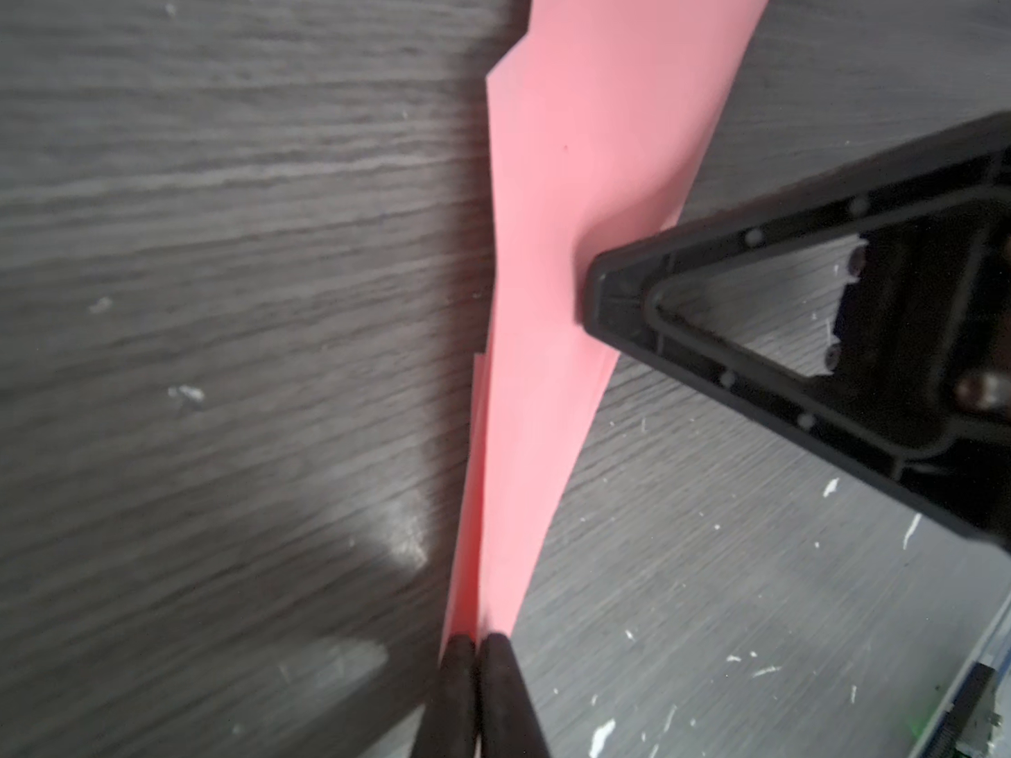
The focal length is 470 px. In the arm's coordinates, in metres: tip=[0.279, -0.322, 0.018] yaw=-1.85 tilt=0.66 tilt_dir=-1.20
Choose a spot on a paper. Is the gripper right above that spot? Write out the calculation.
Paper: pixel (611, 84)
Where the gripper would land: (452, 652)
Gap right in the image ≈ 0.031 m
Gap up in the image ≈ 0.112 m
Image right, in the arm's axes = (cos(yaw), sin(yaw)) = (cos(-1.85), sin(-1.85)) = (-0.276, -0.961)
Image up, in the arm's axes = (-sin(yaw), cos(yaw)) = (0.961, -0.276)
Move = gap right × image right + gap up × image up = 0.031 × (-0.276, -0.961) + 0.112 × (0.961, -0.276) = (0.099, -0.061) m
Target = tip + move = (0.279, -0.322) + (0.099, -0.061) = (0.378, -0.383) m
Distance to move = √(0.099² + (-0.061)²) = 0.116 m
Lined up (within 0.02 m)? 0.116 ≥ 0.02, so no
